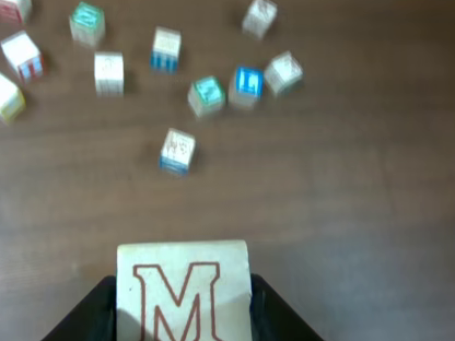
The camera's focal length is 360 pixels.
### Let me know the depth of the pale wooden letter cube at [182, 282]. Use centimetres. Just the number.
8.3

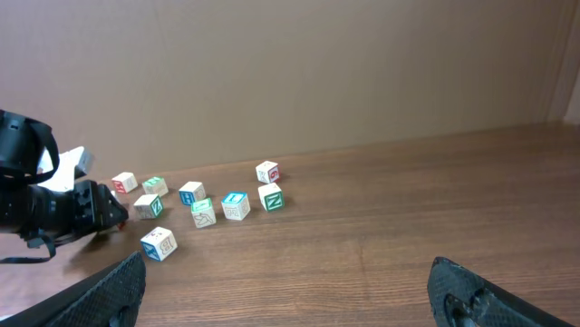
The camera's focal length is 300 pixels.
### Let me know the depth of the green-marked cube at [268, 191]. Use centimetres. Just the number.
45.3

